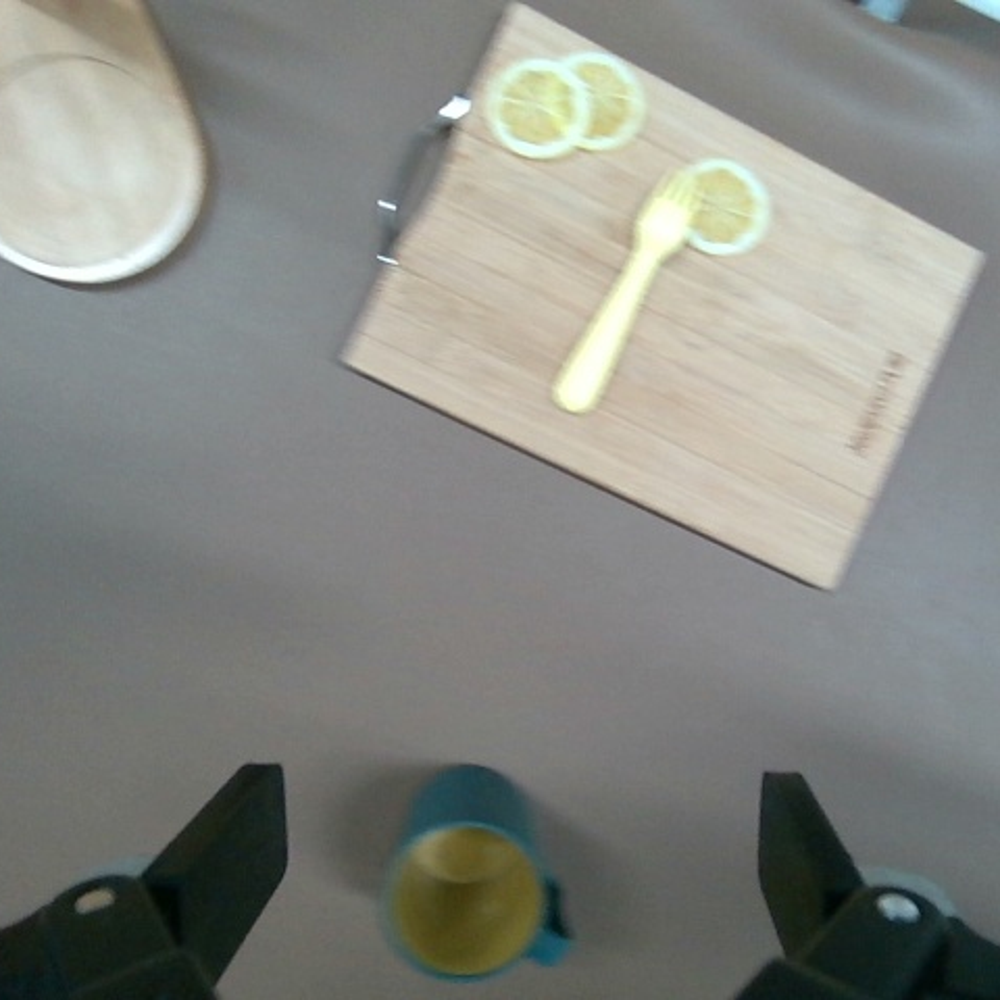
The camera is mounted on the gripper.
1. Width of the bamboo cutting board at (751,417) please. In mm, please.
327 millimeters
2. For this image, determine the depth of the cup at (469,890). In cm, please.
47.1 centimeters
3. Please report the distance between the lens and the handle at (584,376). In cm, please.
48.1 centimeters
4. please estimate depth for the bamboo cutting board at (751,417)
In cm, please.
49.9 centimeters
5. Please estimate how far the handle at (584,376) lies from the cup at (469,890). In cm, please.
31.0 centimeters
